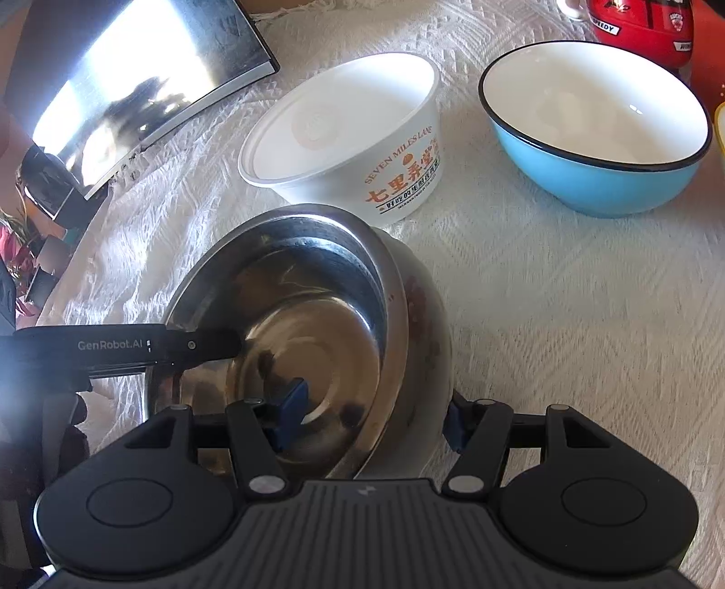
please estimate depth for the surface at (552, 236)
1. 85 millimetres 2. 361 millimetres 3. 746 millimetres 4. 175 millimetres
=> 4
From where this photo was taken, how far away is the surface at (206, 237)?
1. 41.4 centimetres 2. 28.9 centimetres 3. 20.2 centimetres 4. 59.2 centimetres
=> 2
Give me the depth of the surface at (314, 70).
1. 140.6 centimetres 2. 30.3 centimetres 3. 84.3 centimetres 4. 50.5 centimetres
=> 2
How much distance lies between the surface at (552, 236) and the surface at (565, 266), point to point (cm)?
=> 2.2 centimetres
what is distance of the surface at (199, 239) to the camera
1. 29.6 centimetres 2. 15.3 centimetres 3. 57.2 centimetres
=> 1
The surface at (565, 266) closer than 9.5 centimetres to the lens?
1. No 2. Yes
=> 1
